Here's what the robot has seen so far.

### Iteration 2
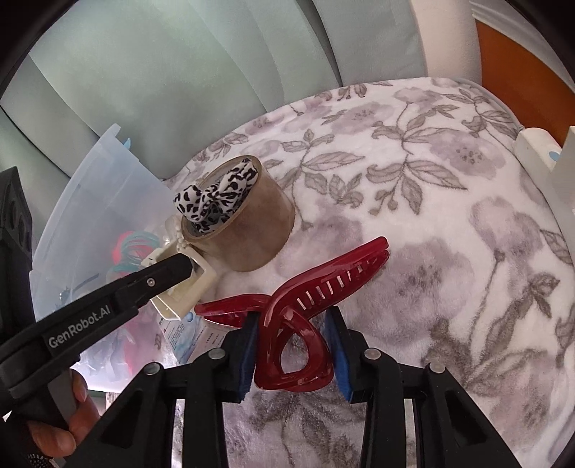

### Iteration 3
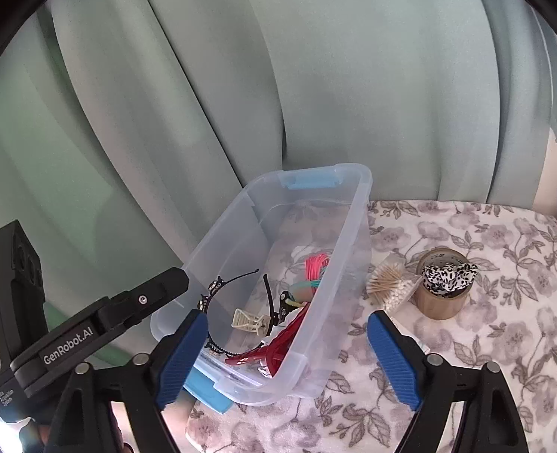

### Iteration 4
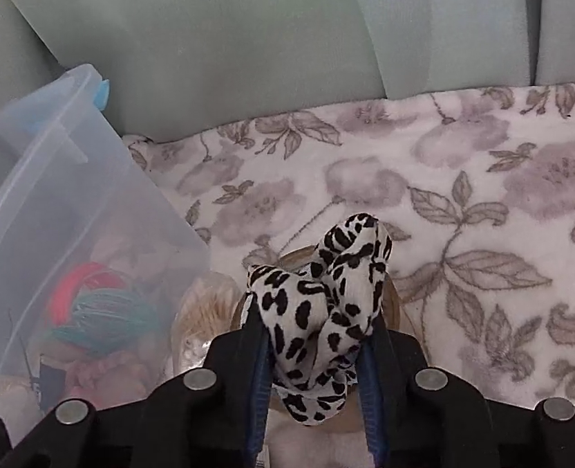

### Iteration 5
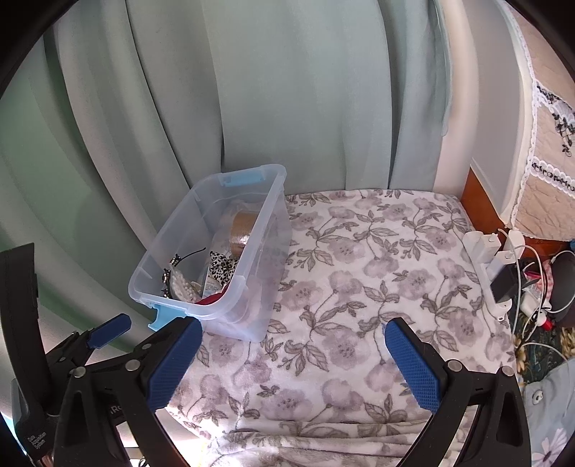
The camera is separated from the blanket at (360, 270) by 39.1 centimetres.
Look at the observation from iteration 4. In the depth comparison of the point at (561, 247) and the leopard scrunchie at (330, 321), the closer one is the leopard scrunchie at (330, 321).
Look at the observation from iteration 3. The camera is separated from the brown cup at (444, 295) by 22.4 centimetres.
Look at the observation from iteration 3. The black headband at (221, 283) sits 30.6 centimetres from the camera.
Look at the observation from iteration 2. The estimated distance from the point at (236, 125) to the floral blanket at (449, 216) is 31.5 centimetres.
